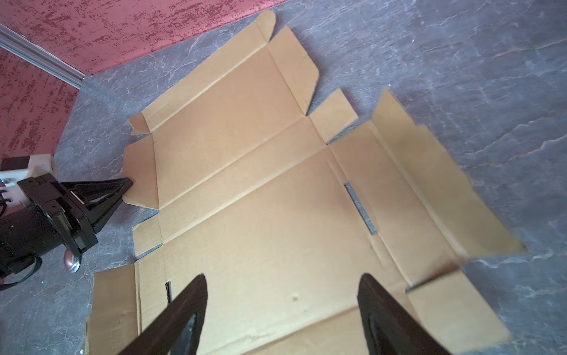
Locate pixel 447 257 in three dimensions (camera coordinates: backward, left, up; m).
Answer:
(-0.180, -0.152, -0.071)

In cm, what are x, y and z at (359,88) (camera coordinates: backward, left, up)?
(-25.6, -10.3, 10.2)

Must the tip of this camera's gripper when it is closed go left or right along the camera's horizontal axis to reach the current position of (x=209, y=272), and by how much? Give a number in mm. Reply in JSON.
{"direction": "left", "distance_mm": 93}

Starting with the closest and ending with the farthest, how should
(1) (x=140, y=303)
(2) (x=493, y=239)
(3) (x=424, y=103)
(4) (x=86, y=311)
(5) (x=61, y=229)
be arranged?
(2) (x=493, y=239) < (3) (x=424, y=103) < (5) (x=61, y=229) < (1) (x=140, y=303) < (4) (x=86, y=311)

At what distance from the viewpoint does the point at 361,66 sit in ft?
0.87

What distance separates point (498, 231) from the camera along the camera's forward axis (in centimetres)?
17.1

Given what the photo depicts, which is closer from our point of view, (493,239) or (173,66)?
(493,239)

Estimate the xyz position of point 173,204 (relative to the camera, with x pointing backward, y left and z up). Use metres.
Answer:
(-0.318, 0.171, -0.046)

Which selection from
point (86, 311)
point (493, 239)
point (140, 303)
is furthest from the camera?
point (86, 311)

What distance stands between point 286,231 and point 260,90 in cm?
20.6

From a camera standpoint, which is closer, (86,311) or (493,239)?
(493,239)

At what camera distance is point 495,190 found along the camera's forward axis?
0.18m

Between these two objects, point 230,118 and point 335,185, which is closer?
point 335,185

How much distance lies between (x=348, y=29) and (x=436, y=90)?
0.15 metres

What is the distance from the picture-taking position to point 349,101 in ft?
0.84

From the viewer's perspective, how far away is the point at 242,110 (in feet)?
1.05

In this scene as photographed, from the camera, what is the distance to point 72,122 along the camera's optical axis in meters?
0.54

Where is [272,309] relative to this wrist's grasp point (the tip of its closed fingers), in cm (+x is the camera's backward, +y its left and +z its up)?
(-12.5, 0.9, -9.0)

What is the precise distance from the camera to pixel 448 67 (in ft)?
0.73

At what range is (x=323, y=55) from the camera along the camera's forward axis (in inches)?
11.47

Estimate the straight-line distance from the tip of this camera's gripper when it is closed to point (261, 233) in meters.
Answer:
0.16

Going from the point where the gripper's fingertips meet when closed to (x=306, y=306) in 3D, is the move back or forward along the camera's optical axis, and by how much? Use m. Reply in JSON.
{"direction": "forward", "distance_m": 0.114}

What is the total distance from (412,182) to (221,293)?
0.25 metres

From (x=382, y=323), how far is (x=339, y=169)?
6.88 inches

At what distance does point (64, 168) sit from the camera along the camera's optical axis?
19.02 inches

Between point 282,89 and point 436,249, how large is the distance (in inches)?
10.20

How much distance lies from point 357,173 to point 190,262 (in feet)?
0.81
